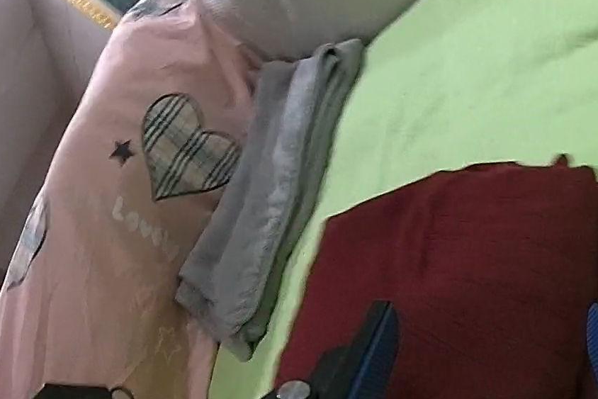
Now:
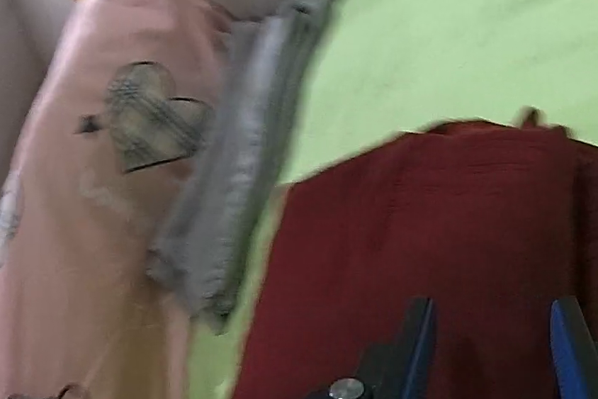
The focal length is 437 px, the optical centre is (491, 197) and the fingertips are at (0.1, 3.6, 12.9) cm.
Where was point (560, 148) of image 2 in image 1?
[586, 183]
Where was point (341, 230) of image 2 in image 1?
[389, 259]
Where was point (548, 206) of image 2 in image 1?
[575, 233]
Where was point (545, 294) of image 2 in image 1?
[570, 311]
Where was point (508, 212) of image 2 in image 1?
[543, 241]
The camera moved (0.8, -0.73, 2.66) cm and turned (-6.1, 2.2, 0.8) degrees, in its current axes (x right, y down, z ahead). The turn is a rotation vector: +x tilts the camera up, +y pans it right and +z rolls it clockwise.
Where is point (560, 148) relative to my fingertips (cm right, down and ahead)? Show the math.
Match in image 1: (586, 183)
Lens distortion: too large to triangulate
Depth ≈ 17.9 cm
Right of the camera = (x - centre x) · depth / focal length = (560 - 491) · 17.9 / 437 = 2.8 cm
Down from the camera = (y - centre y) · depth / focal length = (148 - 197) · 17.9 / 437 = -2.0 cm
Offset = (right, down, depth) - fingertips = (2.8, -2.0, 17.9) - (0.1, 3.6, 12.9) = (2.7, -5.6, 5.0) cm
Between the fingers? no
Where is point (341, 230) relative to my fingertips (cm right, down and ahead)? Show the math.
Match in image 1: (389, 259)
Lens distortion: too large to triangulate
Depth ≈ 22.2 cm
Right of the camera ≈ -7.9 cm
Down from the camera ≈ 1.8 cm
Offset = (right, down, depth) - fingertips = (-7.9, 1.8, 22.2) - (0.1, 3.6, 12.9) = (-8.0, -1.8, 9.3) cm
Between the fingers? no
